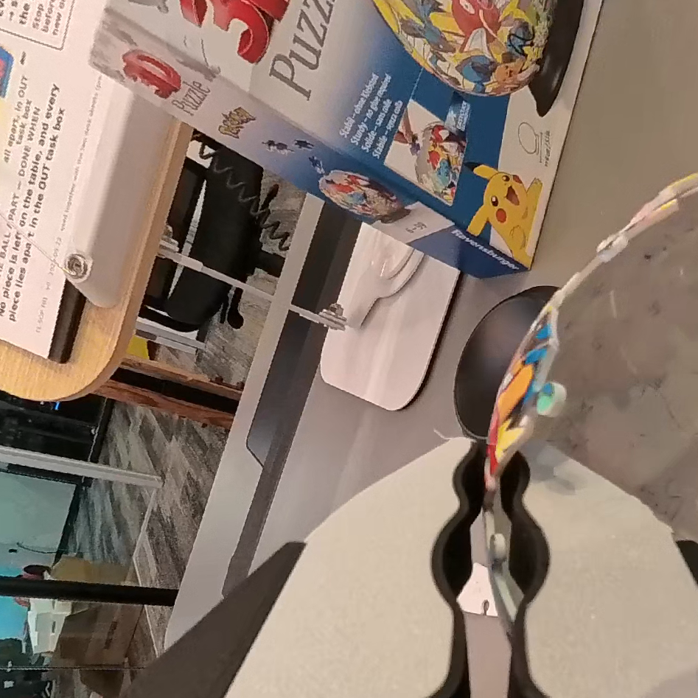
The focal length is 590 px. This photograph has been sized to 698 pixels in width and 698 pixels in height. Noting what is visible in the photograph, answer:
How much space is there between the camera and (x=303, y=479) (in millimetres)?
490

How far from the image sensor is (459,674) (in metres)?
0.06

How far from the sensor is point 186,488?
363.3 centimetres

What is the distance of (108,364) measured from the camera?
351mm

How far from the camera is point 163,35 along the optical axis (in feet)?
0.81

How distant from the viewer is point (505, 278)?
33.2cm

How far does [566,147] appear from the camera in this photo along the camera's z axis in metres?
0.32

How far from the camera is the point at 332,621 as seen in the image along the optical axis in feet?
0.25
